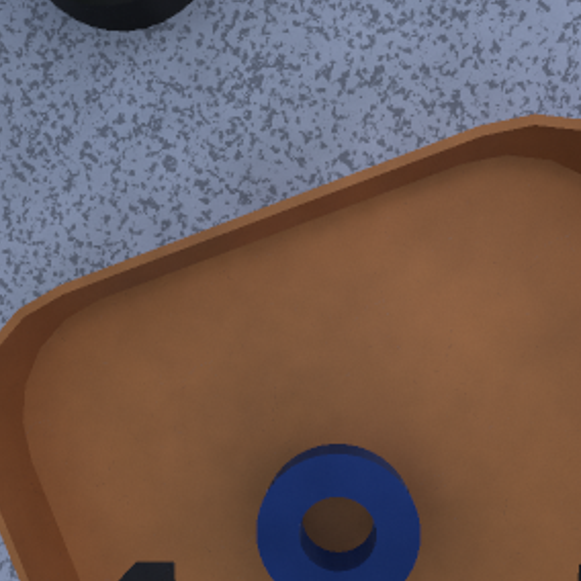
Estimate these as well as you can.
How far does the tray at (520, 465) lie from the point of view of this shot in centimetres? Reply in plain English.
Looks like 21 cm.
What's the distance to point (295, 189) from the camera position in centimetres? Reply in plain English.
Point (295, 189) sits about 23 cm away.
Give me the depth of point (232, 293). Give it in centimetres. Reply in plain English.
The camera is 23 cm from point (232, 293).
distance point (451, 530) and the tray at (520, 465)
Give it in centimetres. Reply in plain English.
Best guess: 4 cm.
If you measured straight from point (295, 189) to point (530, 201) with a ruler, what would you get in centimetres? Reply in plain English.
About 10 cm.
